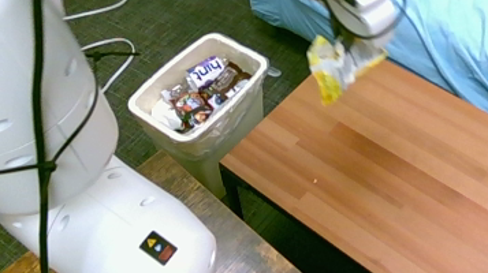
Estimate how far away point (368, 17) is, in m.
0.752
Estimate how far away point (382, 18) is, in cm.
76.3
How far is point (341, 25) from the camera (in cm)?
87.0
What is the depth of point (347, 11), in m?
0.804
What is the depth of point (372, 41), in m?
0.783
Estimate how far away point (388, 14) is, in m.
0.768
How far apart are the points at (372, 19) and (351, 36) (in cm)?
14.0
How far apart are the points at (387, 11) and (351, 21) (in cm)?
6.6
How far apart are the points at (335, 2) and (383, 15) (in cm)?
9.3
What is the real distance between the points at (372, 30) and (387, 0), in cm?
4.8
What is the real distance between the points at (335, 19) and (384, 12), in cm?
13.1
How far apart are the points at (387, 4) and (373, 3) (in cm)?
2.9
